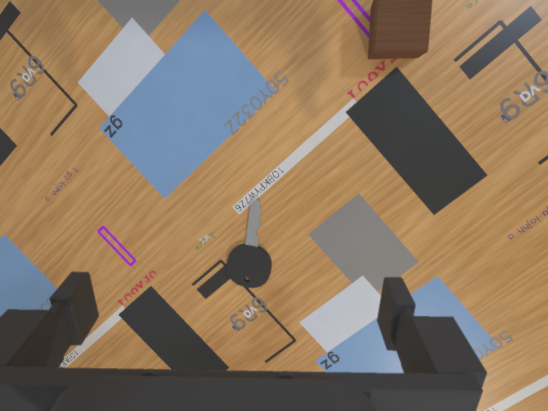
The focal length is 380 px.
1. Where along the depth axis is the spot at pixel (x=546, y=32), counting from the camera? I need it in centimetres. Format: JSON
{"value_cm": 19.0}
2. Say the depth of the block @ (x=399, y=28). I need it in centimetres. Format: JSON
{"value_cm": 17.6}
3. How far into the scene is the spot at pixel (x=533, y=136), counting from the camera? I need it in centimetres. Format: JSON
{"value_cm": 20.1}
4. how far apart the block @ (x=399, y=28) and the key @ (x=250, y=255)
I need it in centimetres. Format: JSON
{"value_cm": 14.6}
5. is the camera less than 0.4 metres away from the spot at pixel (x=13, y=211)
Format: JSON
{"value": true}
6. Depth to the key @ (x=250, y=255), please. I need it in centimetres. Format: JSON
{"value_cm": 23.6}
